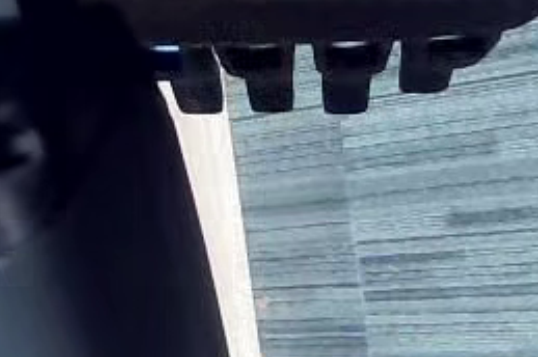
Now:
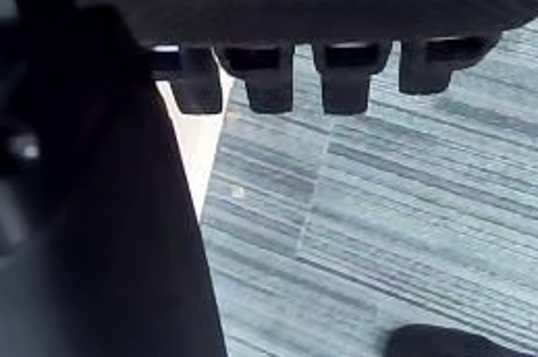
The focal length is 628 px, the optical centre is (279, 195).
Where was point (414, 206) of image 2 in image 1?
[471, 321]
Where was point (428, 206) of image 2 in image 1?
[485, 316]
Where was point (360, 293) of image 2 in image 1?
out of view
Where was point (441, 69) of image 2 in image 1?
on the gripper
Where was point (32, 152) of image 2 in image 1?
on the gripper
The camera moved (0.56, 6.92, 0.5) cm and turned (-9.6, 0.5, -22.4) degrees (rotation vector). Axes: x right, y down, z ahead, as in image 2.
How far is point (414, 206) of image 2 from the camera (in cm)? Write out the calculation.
Match in image 1: (471, 321)
Lens distortion: small
With the camera's turn undone = (471, 321) rotated by (9.6, -0.5, 22.4) degrees = (419, 277)
Shift in y = 277 − 206 = 71 px
Pixels from centre = 277 − 195 = 82 px
Depth = (focal length × move down − pixels from centre × move ahead) ÷ shift = (628 × 6.92 − 82 × 0.5) ÷ 71 = (4345.76 − 41) ÷ 71 = 4304.76 ÷ 71 = 60.6 cm
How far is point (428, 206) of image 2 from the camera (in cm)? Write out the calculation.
Match in image 1: (485, 316)
Lens distortion: small
With the camera's turn undone = (485, 316) rotated by (9.6, -0.5, 22.4) degrees = (434, 278)
Shift in y = 278 − 206 = 72 px
Pixels from centre = 278 − 195 = 83 px
Depth = (focal length × move down − pixels from centre × move ahead) ÷ shift = (628 × 6.92 − 83 × 0.5) ÷ 72 = (4345.76 − 41.5) ÷ 72 = 4304.26 ÷ 72 = 59.8 cm
